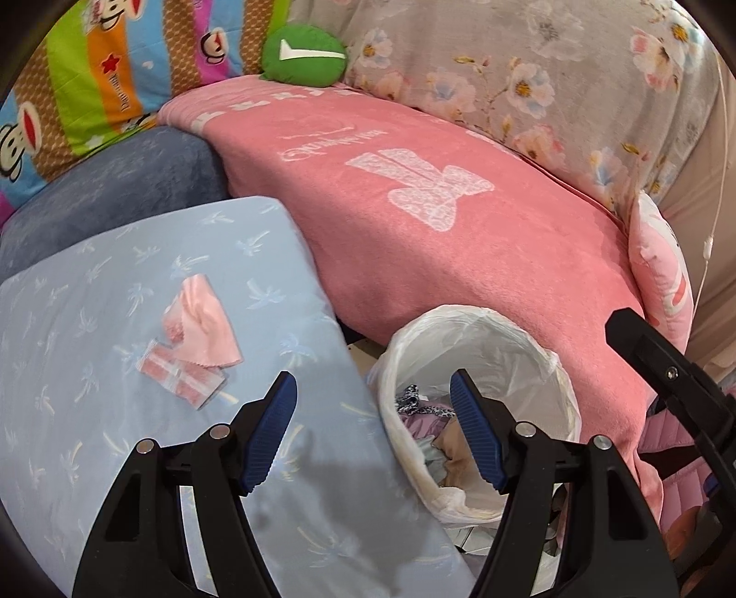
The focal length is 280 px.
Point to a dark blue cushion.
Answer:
(115, 184)

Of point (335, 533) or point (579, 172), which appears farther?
point (579, 172)

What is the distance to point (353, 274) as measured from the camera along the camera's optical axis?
448 mm

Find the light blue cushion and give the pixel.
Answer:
(115, 414)

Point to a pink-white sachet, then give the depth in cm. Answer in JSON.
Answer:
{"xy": [193, 349], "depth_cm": 22.3}

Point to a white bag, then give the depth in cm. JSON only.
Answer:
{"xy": [483, 331], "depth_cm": 34.4}

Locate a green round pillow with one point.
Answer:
[303, 55]

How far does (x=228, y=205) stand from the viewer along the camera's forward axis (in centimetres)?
38.5

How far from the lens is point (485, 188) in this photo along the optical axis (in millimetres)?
503

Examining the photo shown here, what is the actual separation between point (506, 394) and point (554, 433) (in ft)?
0.334

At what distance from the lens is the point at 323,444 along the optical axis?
8.60 inches

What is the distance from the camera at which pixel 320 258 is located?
1.579 ft

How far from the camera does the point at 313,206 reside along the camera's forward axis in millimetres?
423

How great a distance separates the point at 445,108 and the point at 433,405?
0.913 m

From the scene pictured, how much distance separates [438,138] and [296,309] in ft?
1.967

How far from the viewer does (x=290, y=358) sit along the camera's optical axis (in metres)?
0.263

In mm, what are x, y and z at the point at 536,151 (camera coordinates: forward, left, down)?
(695, -512, -472)

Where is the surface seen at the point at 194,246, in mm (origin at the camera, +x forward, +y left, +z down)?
(319, 241, -72)

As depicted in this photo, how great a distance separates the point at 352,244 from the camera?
1.373 ft

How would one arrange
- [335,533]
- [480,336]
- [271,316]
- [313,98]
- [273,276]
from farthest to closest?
[313,98] > [480,336] > [273,276] > [271,316] > [335,533]

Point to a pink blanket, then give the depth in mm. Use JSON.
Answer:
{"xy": [437, 207], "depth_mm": 407}

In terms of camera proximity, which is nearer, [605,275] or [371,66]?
[605,275]

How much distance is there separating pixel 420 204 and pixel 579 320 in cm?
29.7
